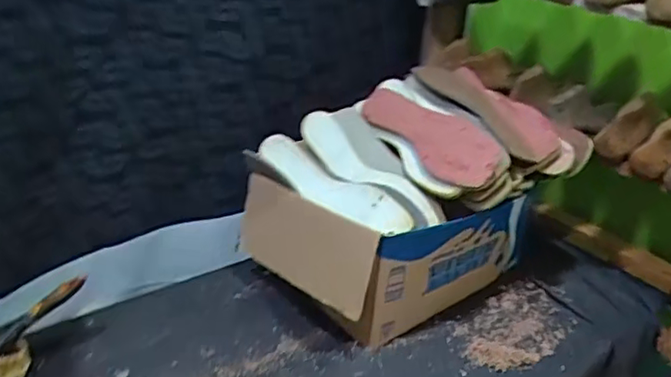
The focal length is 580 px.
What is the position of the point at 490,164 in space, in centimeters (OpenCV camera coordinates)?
(19.2, -3.0, 72.4)

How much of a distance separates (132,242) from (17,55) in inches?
13.75

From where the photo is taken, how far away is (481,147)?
29.70 inches

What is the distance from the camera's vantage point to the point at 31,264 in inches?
33.84

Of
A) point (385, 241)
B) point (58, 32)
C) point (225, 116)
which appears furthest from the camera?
point (225, 116)

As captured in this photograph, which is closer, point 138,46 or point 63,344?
point 63,344

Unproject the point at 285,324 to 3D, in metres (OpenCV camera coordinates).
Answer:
(-0.071, 0.194, 0.834)

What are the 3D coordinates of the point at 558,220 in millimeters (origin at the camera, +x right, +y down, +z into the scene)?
(438, 63, 1150)

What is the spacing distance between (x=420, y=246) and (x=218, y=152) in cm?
43.1

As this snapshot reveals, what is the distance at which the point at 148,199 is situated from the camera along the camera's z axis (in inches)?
39.29

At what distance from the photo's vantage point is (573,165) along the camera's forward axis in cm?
80.5

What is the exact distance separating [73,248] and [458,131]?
24.03 inches

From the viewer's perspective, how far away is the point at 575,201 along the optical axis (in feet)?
3.797

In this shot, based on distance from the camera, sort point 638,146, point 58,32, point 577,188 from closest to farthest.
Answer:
point 58,32
point 638,146
point 577,188

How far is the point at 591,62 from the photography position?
3.776 feet

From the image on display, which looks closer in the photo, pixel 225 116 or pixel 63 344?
pixel 63 344

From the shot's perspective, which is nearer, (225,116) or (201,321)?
(201,321)

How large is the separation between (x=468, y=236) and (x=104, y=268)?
581 mm

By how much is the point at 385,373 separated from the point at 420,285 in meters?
0.119

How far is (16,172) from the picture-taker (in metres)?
0.783

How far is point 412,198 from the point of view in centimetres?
76.2

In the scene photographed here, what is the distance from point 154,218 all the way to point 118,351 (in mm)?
330

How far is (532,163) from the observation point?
778 millimetres
